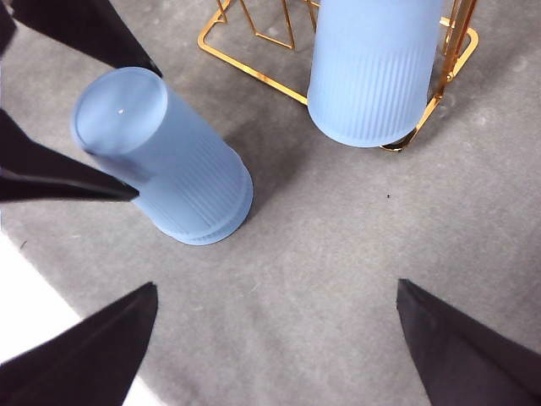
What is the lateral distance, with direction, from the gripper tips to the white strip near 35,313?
Best guess: 19.8 centimetres to the left.
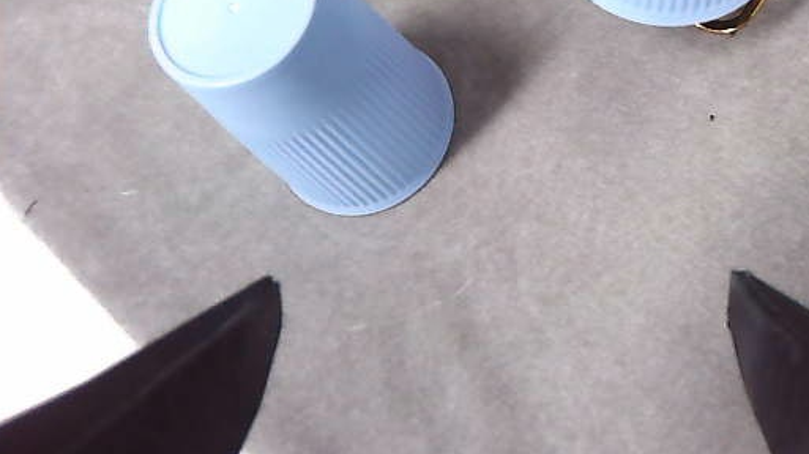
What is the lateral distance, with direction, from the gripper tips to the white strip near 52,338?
Best guess: 19.7 centimetres to the left.
